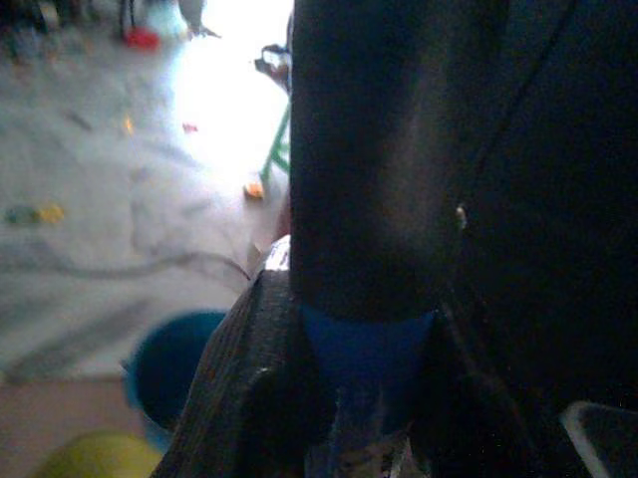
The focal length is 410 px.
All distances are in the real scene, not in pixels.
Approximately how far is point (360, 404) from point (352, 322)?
17 mm

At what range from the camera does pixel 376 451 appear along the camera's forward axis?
0.074 metres

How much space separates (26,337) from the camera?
0.915 meters

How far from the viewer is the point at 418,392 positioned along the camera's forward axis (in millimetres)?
70

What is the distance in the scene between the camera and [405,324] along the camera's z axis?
0.200ft

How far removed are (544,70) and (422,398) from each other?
0.644 m

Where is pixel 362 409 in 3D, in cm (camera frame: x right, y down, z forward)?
(0.7, 2.9, 6.8)

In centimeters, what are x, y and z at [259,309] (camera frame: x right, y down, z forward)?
(-1.0, 1.2, 6.4)

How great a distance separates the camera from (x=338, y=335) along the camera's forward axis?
6.2 centimetres

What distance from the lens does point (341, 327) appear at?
6.1 centimetres

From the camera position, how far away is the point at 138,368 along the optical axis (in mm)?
701

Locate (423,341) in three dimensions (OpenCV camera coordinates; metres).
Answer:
(0.016, 0.017, 0.065)

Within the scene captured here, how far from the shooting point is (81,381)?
0.873 meters

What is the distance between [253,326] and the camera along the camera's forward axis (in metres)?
0.062
